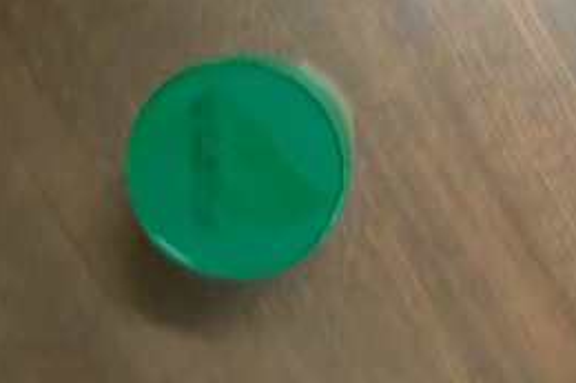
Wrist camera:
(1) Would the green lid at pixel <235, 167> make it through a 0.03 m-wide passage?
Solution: Nope
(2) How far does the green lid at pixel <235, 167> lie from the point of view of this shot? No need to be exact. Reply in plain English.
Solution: The image puts the green lid at pixel <235, 167> at a depth of 0.21 m.
